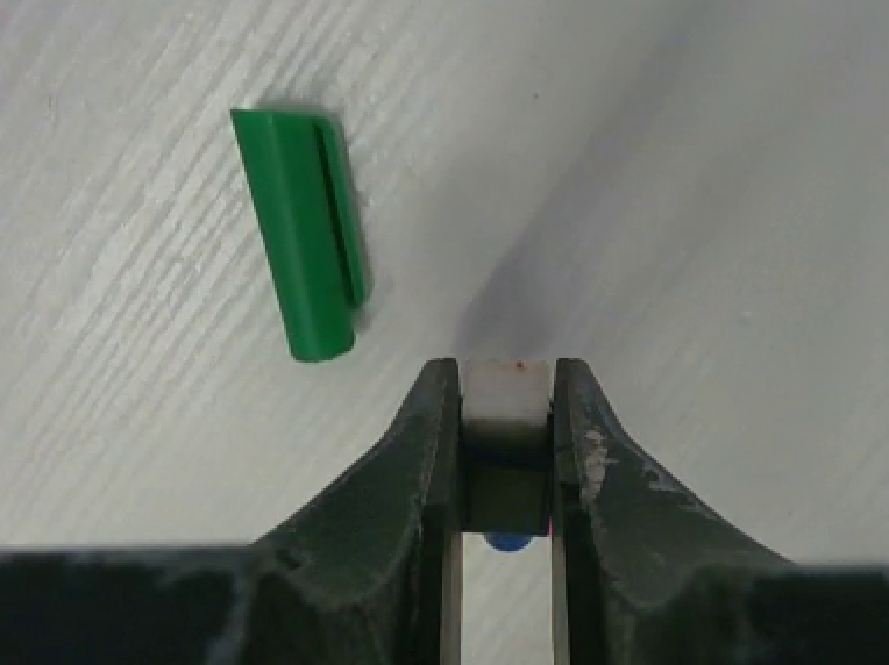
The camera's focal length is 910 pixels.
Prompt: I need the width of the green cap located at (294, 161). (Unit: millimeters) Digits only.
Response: 15

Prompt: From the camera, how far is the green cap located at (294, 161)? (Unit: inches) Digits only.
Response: 5.5

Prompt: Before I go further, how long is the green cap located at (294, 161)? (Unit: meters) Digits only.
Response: 0.040

